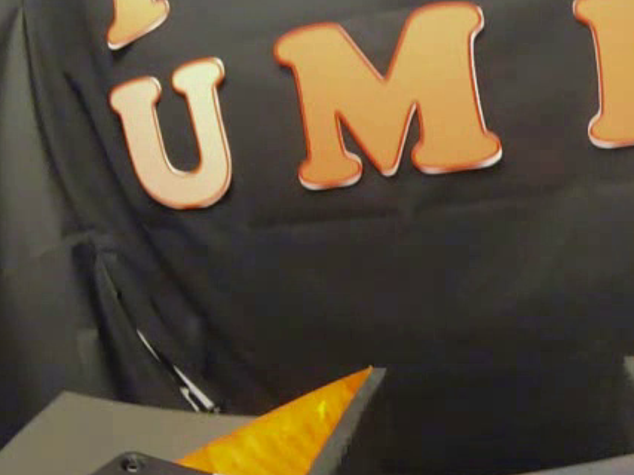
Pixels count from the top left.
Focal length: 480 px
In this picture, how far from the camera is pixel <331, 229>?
Around 914 mm.
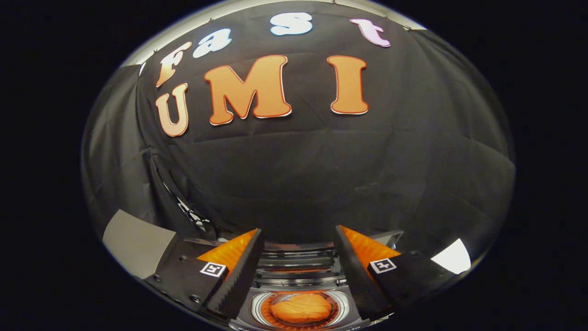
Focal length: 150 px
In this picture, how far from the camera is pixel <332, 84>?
Around 508 mm.
